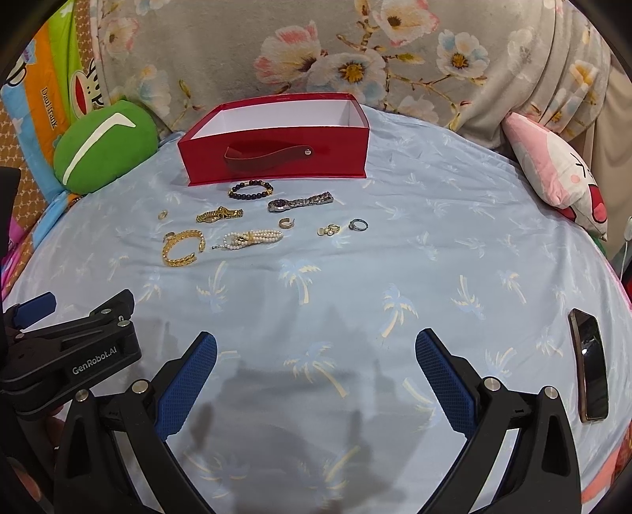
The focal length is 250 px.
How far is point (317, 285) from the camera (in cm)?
23.8
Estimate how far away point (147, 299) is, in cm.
22.1
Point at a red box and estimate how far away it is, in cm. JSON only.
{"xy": [297, 134], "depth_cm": 33.6}
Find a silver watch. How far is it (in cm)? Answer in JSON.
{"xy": [277, 206], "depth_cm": 32.2}
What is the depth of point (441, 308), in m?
0.22
